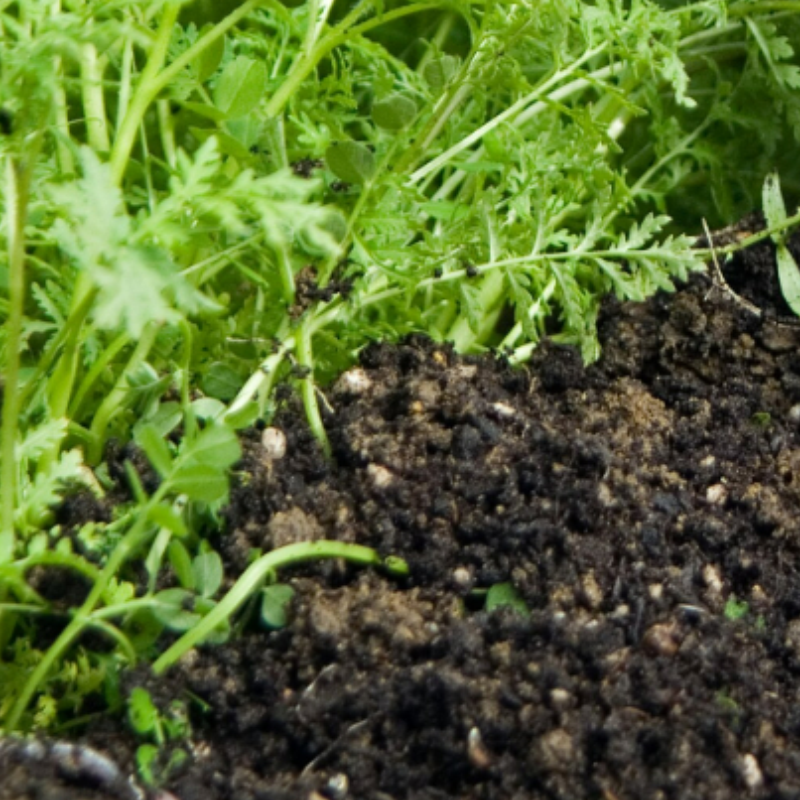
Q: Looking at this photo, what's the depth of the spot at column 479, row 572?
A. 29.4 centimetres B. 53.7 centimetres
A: B.
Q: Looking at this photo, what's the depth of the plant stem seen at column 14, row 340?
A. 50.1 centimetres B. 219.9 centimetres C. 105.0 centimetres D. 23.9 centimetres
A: A.
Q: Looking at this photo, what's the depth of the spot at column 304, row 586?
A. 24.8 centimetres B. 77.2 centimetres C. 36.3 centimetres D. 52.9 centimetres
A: D.
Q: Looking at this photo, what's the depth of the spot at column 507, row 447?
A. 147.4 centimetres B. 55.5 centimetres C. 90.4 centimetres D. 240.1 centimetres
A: B.
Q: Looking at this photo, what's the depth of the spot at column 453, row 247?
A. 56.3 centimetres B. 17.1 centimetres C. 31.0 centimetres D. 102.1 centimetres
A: A.
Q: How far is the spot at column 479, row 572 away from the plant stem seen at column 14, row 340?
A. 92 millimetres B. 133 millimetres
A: A.
